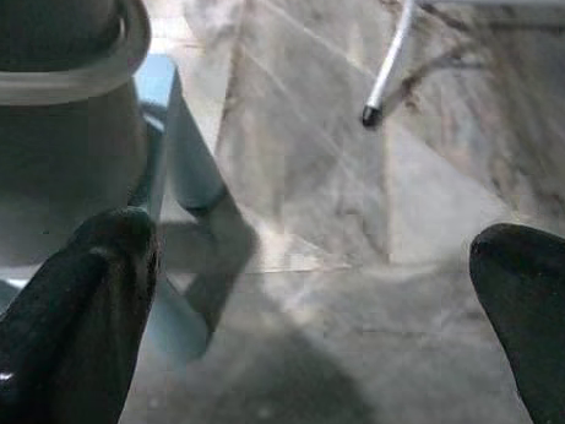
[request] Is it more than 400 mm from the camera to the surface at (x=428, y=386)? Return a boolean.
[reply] true
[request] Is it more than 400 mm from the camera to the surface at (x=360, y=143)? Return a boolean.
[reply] true
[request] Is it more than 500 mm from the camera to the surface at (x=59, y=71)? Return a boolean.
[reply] false
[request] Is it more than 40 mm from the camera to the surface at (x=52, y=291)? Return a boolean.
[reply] true
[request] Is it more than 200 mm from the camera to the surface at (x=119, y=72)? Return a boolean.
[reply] true
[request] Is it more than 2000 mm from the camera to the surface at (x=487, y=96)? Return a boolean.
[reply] false
